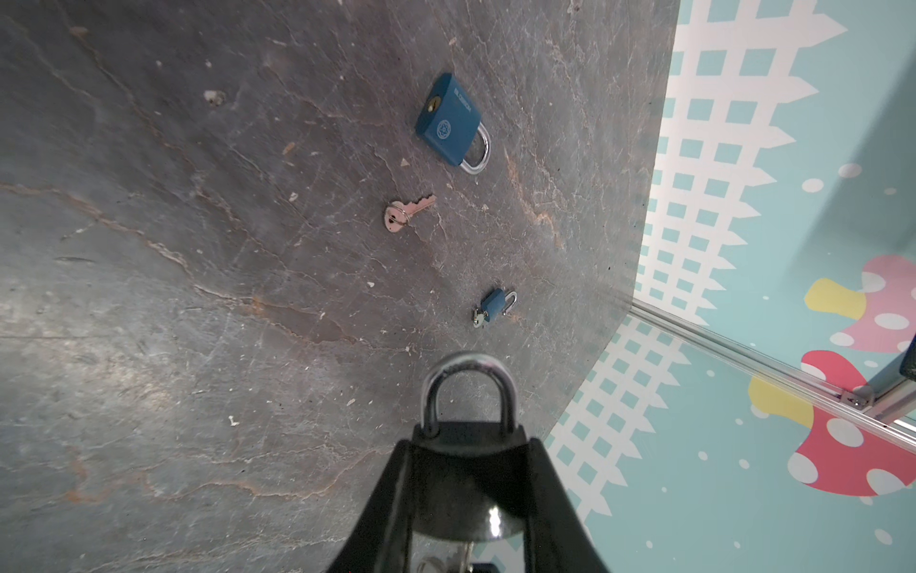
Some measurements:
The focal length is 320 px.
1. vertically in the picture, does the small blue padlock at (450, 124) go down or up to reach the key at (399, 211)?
down
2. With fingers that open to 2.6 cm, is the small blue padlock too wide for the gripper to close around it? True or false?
true
